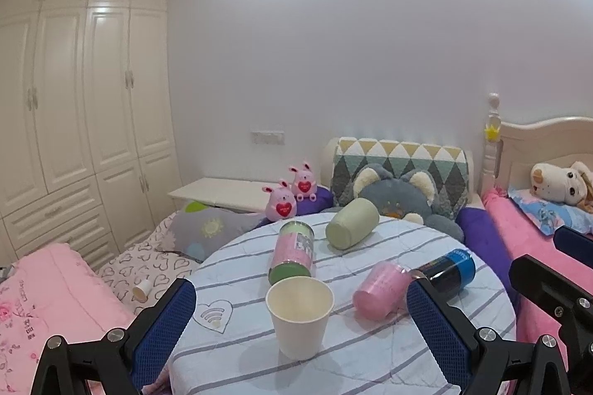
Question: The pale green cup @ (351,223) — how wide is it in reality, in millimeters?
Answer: 74 millimeters.

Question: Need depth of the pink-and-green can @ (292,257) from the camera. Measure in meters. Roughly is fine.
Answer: 0.37 meters.

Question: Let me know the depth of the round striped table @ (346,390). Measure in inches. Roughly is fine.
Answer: 9 inches.

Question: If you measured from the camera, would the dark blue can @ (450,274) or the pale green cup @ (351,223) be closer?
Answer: The dark blue can.

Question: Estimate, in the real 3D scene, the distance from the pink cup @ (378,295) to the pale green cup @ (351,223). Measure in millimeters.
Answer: 197 millimeters.

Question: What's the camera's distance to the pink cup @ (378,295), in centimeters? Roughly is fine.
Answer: 30 centimeters.

